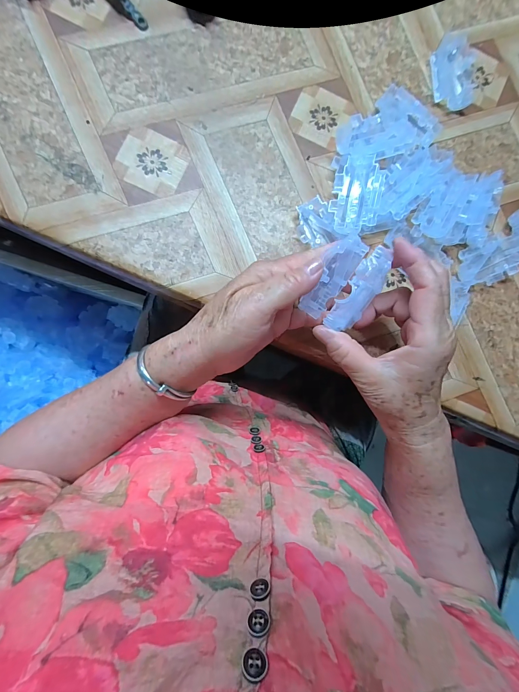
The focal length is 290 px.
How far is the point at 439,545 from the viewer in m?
0.26

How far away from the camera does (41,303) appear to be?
0.58 m

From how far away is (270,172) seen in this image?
292 mm

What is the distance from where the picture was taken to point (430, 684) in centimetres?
14.8

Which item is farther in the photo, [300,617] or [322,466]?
[322,466]

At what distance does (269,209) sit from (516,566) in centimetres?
164.0

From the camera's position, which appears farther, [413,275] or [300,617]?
[413,275]

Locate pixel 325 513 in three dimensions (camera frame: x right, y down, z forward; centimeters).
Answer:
(5.1, 13.0, 22.7)

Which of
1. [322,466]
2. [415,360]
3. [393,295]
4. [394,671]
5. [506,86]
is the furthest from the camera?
[506,86]

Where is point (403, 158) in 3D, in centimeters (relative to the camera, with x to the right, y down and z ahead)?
(13.9, -18.1, 28.3)

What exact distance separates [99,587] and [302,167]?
1.181 feet

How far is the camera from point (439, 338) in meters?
0.20

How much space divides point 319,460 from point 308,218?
237 mm

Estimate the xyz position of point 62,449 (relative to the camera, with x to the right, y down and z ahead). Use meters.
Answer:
(-0.154, 0.081, 0.227)

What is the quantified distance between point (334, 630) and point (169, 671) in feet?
0.27

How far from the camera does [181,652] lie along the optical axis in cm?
12.6

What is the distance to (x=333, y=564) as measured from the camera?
18.9cm

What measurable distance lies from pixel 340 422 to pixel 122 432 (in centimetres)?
31.1

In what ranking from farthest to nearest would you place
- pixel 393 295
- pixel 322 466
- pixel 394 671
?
pixel 322 466, pixel 393 295, pixel 394 671

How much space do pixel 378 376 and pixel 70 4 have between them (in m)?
0.44

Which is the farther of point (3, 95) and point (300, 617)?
point (3, 95)

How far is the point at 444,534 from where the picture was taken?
0.847ft

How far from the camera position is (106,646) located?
13.0 cm
